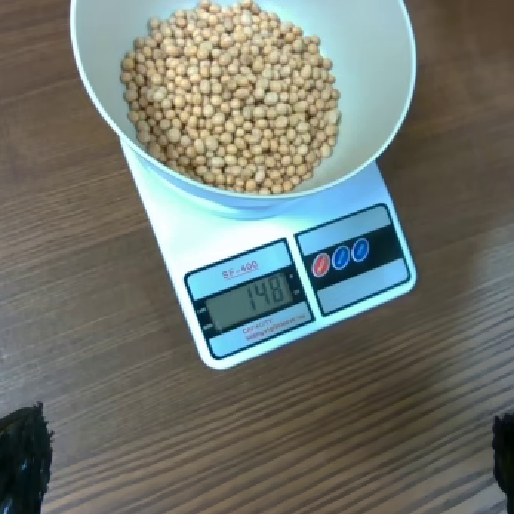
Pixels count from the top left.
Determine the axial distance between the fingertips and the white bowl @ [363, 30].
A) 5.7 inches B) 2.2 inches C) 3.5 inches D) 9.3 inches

D

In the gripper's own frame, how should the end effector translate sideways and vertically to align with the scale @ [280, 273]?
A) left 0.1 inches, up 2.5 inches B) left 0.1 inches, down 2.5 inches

B

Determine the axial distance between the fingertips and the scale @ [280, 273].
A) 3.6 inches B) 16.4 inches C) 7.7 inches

C

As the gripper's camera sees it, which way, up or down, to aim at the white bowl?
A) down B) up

B

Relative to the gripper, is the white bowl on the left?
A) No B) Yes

A

